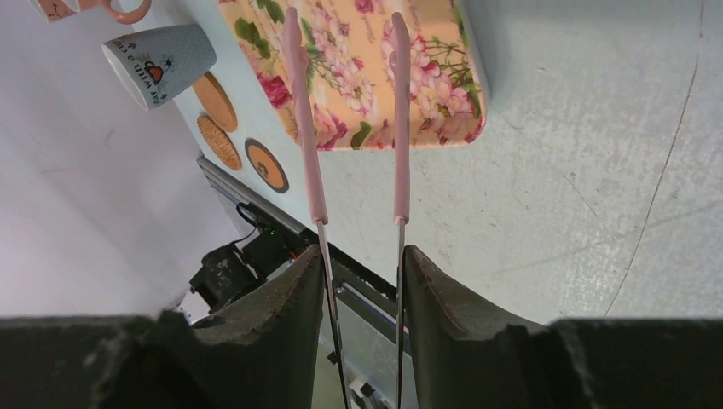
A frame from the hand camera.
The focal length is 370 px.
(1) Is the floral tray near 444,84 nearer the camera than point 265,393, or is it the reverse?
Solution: Point 265,393
